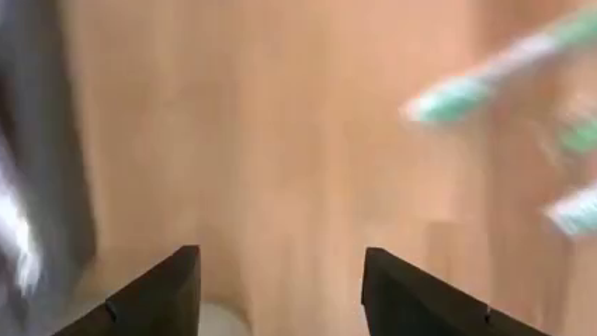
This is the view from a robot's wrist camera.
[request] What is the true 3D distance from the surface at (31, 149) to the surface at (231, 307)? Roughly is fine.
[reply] Measured in 3D, the distance from the surface at (31, 149) to the surface at (231, 307) is 0.13 meters.
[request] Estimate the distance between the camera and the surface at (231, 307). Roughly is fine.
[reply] From where the picture was taken, the surface at (231, 307) is about 0.25 meters away.
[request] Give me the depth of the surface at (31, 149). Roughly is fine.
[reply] Looking through the camera, the surface at (31, 149) is about 0.19 meters away.
